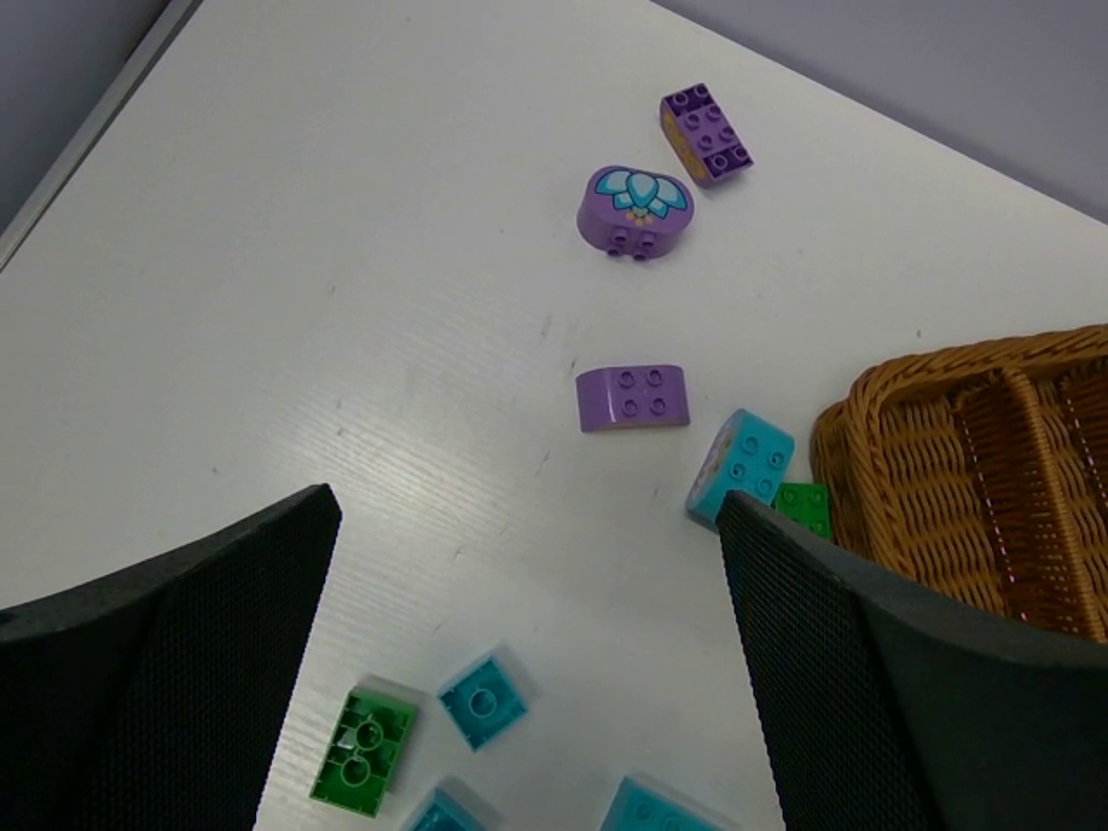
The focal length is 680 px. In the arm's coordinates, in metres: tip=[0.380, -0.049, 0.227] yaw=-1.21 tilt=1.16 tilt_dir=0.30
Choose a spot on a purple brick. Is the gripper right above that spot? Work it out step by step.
Purple brick: at (634, 397)
Going straight down, the gripper lands at: (481, 562)
Offset right in the image ≈ 0.077 m
Offset up in the image ≈ 0.088 m
Image right, in the arm's axes = (cos(yaw), sin(yaw)) = (cos(-1.21), sin(-1.21)) = (0.353, -0.936)
Image up, in the arm's axes = (-sin(yaw), cos(yaw)) = (0.936, 0.353)
Move = offset right · image right + offset up · image up = 0.077 · (0.353, -0.936) + 0.088 · (0.936, 0.353) = (0.110, -0.041) m
Goal = tip + move = (0.380, -0.049) + (0.110, -0.041) = (0.490, -0.090) m
Length of the move = √(0.110² + (-0.041)²) = 0.117 m
Lined up (within 0.02 m)? 0.117 ≥ 0.02, so no
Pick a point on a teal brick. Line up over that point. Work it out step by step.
Teal brick: at (745, 463)
Going straight down, the gripper lands at: (481, 562)
Offset right in the image ≈ 0.131 m
Offset up in the image ≈ 0.051 m
Image right, in the arm's axes = (cos(yaw), sin(yaw)) = (cos(-1.21), sin(-1.21)) = (0.353, -0.936)
Image up, in the arm's axes = (-sin(yaw), cos(yaw)) = (0.936, 0.353)
Move = offset right · image right + offset up · image up = 0.131 · (0.353, -0.936) + 0.051 · (0.936, 0.353) = (0.094, -0.105) m
Goal = tip + move = (0.380, -0.049) + (0.094, -0.105) = (0.474, -0.154) m
Length of the move = √(0.094² + (-0.105)²) = 0.141 m
Already lined up (within 0.02 m)? 0.141 ≥ 0.02, so no
